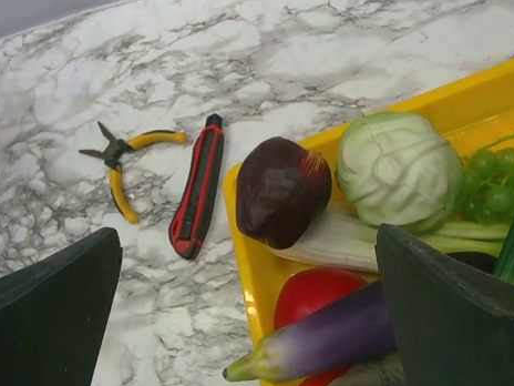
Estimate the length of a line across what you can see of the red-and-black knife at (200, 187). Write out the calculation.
Actual size: about 15.4 cm
Edges: (180, 255), (222, 120)
Apparent size = sqrt((222 - 180)^2 + (255 - 120)^2) = 141 px
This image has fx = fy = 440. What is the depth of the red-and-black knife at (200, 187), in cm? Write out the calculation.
Depth = focal length * actual size / apparent size = 440 * 15.4 / 141 = 48.1 cm
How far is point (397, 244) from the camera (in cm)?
12.5
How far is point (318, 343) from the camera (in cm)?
26.9
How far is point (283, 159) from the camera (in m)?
0.322
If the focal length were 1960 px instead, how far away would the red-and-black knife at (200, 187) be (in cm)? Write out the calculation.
Depth = focal length * actual size / apparent size = 1960 * 15.4 / 141 = 214.1 cm
